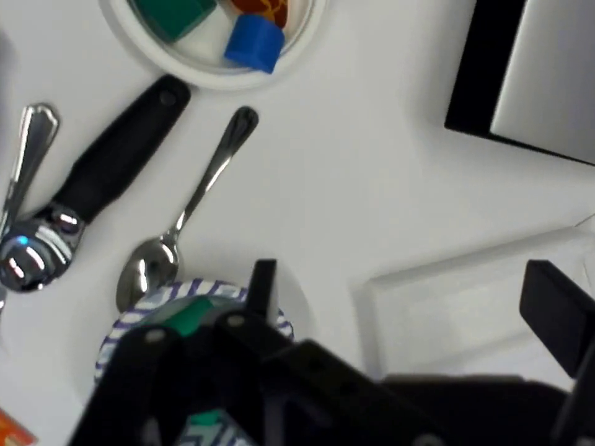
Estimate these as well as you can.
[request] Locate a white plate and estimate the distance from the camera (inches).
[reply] x=211, y=78, 12.6in
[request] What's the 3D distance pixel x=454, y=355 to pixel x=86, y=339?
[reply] Around 12.8in
